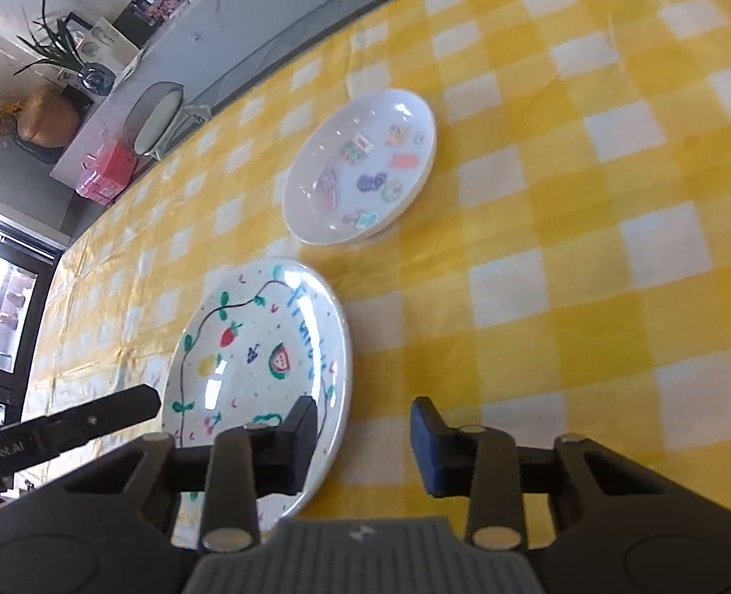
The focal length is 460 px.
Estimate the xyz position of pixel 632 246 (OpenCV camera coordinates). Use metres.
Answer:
(0.096, -0.018, 0.144)

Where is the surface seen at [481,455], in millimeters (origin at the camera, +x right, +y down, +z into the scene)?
(23, 31, 85)

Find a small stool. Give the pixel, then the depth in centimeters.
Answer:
(156, 116), 132.0 centimeters

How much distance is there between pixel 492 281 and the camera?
0.573ft

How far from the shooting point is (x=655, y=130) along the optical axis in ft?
0.492

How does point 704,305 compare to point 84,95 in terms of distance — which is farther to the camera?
point 84,95

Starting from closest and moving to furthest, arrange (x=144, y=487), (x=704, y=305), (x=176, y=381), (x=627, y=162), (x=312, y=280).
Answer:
(x=144, y=487)
(x=704, y=305)
(x=627, y=162)
(x=312, y=280)
(x=176, y=381)

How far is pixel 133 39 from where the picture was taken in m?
1.631

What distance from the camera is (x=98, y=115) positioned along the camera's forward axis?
5.698ft

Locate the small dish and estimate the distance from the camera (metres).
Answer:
(362, 168), 0.239 metres

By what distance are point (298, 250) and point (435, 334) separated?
104 millimetres

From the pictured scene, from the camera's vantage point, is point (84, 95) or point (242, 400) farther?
point (84, 95)

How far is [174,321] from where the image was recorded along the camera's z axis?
1.015 feet

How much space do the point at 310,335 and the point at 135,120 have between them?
53.81 inches

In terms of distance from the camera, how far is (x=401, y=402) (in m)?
0.180

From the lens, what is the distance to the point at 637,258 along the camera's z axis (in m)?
0.142

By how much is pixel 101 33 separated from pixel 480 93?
6.870 ft

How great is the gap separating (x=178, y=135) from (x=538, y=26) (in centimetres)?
143.7

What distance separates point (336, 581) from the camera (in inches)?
1.83
